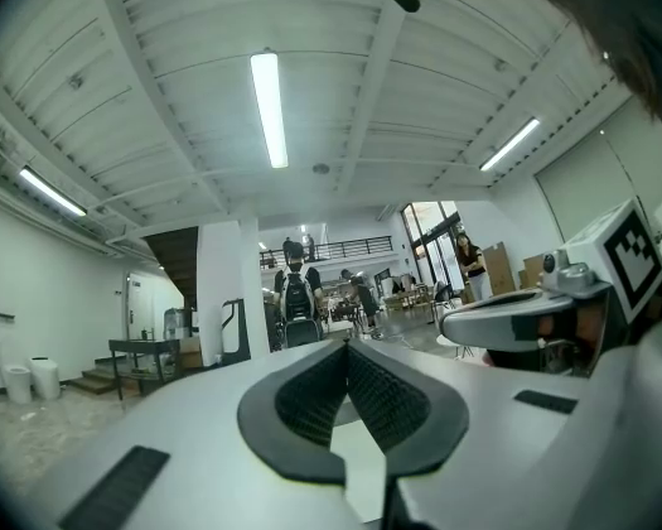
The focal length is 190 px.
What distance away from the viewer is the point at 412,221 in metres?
5.535

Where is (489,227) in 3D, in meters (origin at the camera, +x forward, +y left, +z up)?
(3.710, -3.903, 0.865)

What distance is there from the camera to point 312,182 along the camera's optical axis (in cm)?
268.4

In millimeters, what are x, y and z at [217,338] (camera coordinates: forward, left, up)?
(2655, 1757, -1156)

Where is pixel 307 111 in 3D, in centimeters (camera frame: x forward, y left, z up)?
(150.6, 25.7, 147.7)

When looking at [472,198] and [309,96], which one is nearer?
[309,96]

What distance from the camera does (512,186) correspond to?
2.882m

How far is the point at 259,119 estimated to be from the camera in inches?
59.03

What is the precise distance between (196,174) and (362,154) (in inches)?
81.29

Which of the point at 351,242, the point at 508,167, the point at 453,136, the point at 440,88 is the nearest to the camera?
the point at 440,88

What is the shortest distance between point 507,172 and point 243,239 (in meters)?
5.339

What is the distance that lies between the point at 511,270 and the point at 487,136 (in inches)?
121.00

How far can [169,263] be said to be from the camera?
3.195m

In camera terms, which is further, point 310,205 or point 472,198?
point 472,198

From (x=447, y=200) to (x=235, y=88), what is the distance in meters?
3.886

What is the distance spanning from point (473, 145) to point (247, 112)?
3049mm

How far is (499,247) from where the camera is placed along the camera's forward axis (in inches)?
134.69

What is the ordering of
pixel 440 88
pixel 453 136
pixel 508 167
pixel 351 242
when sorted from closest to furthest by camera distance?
pixel 440 88
pixel 453 136
pixel 508 167
pixel 351 242

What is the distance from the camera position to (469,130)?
1.807 meters

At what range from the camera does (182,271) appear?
3.380 metres

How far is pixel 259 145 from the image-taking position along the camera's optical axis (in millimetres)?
1830

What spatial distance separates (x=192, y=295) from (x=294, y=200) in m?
3.180

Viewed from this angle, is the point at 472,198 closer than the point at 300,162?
No
